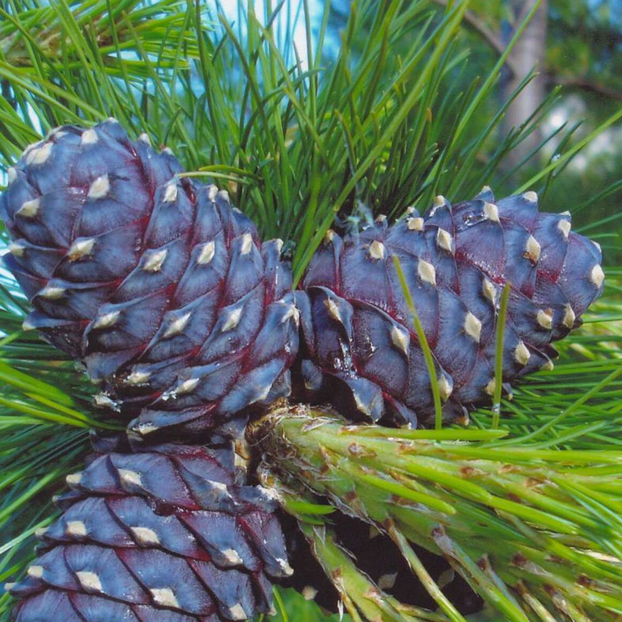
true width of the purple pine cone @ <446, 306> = 4 centimeters
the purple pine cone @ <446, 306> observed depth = 22 centimeters
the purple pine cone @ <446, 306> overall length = 7 centimeters
